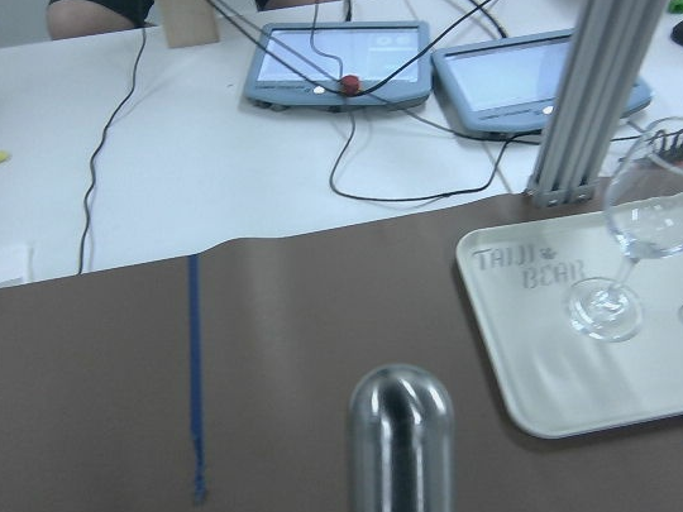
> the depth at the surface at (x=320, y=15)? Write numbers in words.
One hundred nine centimetres
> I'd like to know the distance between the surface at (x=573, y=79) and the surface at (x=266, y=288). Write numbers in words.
Thirty-four centimetres
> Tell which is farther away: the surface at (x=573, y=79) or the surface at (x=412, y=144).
The surface at (x=412, y=144)
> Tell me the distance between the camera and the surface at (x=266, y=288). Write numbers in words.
Fifty-eight centimetres
